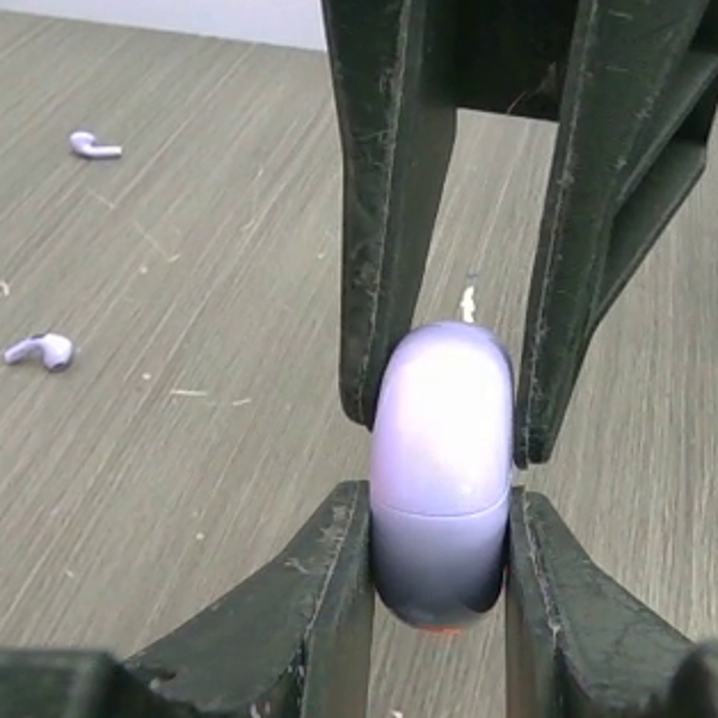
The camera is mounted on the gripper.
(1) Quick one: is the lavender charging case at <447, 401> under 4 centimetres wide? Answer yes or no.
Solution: Yes.
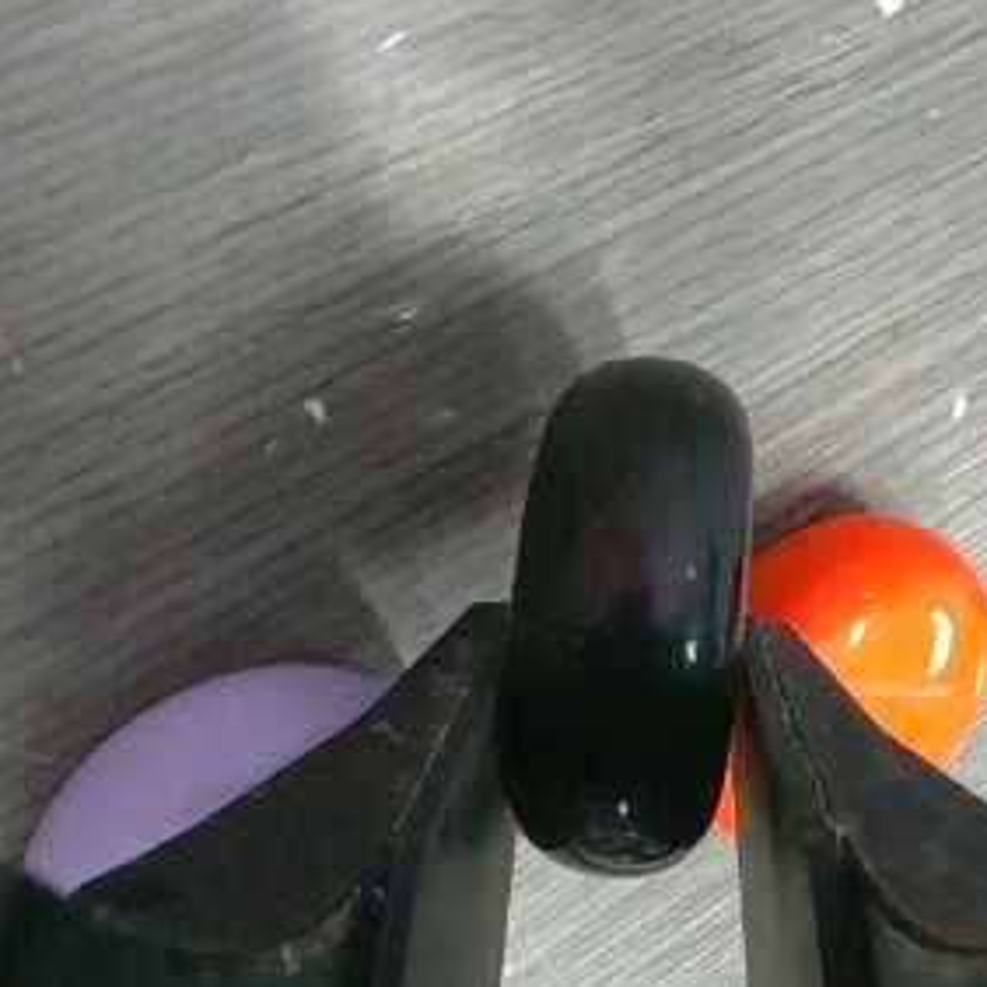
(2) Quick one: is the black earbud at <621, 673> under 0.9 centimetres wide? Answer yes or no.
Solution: No.
